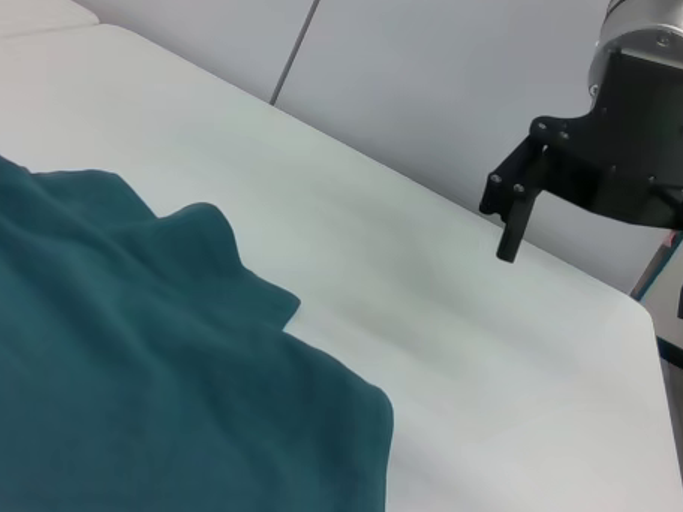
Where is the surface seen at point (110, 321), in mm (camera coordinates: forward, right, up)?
(436, -112, -32)

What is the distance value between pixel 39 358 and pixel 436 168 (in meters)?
0.561

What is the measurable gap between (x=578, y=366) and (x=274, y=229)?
23.9cm

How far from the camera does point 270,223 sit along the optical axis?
650 mm

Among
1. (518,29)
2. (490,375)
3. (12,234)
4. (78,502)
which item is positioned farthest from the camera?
(518,29)

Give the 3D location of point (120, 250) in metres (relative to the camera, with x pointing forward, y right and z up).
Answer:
(0.492, -0.121, 0.003)

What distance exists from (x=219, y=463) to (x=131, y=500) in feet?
0.168

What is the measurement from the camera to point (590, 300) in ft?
2.659

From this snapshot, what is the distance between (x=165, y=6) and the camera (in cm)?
91.0

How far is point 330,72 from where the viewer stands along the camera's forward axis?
0.891 m

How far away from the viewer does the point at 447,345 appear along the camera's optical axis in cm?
60.4

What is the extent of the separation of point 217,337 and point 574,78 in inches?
19.83

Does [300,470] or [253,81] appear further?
[253,81]

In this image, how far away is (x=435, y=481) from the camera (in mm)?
463

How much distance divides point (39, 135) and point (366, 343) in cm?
26.2

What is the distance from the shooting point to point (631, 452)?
58.9cm

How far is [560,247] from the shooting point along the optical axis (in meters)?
0.887

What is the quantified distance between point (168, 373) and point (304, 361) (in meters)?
0.077

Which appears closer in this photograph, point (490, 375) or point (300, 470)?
point (300, 470)

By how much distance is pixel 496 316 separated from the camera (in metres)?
0.686

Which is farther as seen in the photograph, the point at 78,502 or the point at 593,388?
the point at 593,388

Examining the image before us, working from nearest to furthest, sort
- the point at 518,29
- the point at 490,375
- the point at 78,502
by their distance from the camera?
the point at 78,502 → the point at 490,375 → the point at 518,29

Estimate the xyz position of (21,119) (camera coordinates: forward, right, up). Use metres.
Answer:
(0.617, -0.220, 0.094)
